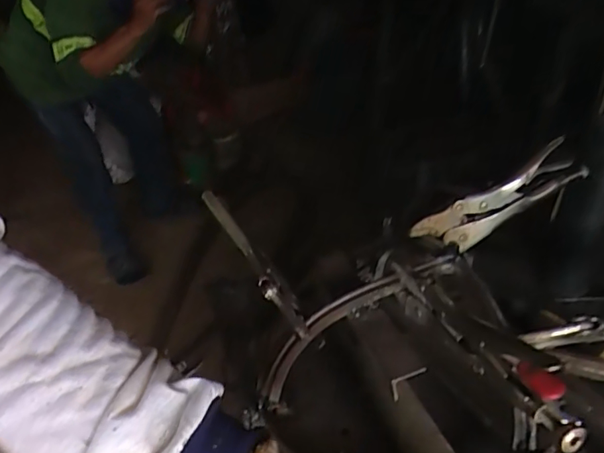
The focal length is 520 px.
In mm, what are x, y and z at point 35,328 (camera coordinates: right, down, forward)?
(-139, 53, 268)

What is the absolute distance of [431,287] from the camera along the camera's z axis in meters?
0.372

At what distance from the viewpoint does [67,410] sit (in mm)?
258

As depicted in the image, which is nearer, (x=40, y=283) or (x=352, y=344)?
(x=40, y=283)

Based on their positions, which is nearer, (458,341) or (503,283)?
(458,341)

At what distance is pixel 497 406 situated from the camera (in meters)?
0.416

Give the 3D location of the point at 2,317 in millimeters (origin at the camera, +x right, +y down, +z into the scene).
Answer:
(-152, 46, 262)

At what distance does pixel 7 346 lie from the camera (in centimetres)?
25.8

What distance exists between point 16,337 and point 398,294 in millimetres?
277

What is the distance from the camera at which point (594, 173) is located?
0.488m

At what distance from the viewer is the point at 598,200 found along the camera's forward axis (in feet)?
1.657

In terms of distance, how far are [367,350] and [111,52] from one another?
1.055 metres

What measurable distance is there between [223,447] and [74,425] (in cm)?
7.5

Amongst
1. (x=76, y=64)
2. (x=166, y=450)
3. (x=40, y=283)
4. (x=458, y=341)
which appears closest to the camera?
(x=166, y=450)

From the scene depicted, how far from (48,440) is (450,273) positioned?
1.013 feet

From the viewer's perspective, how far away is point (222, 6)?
1767 millimetres

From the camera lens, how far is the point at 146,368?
281 mm

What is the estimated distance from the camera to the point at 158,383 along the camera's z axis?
0.883 ft

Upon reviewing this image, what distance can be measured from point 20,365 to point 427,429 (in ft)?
0.913

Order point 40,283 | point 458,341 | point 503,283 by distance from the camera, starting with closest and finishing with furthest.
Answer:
point 40,283 < point 458,341 < point 503,283

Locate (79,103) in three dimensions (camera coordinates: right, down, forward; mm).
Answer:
(-643, -355, 1491)

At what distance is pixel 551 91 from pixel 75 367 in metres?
1.215
